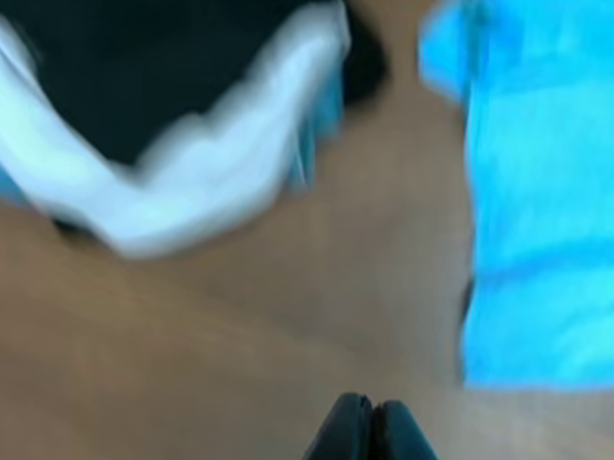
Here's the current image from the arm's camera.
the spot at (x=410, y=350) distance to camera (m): 0.42
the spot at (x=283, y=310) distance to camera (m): 0.44
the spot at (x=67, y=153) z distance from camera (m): 0.35
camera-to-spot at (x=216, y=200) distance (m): 0.38
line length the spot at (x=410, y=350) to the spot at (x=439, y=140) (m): 0.16
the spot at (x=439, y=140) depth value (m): 0.44
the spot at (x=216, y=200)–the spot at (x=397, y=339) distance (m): 0.16
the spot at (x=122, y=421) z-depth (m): 0.45
